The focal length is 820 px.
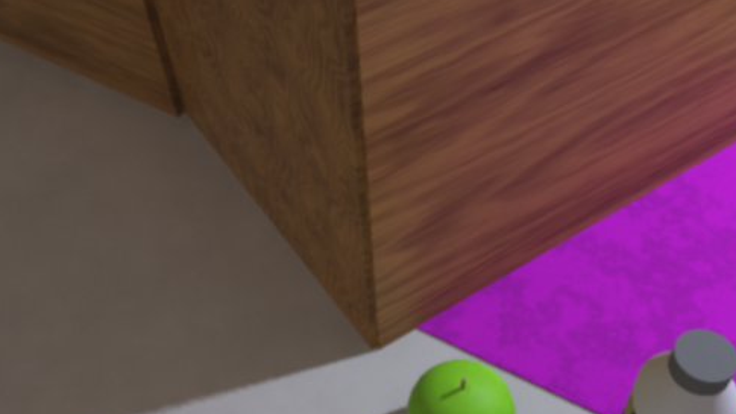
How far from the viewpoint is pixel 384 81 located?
0.38m

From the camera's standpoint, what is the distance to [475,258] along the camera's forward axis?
0.53m

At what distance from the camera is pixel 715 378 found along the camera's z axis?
1.243ft

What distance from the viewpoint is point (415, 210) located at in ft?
1.51

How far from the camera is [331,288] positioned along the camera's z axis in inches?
21.96

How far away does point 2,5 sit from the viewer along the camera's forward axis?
74.3 cm

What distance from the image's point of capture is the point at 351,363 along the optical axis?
533 mm

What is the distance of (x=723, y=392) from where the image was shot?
39.1 cm

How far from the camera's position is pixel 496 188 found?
0.50 m
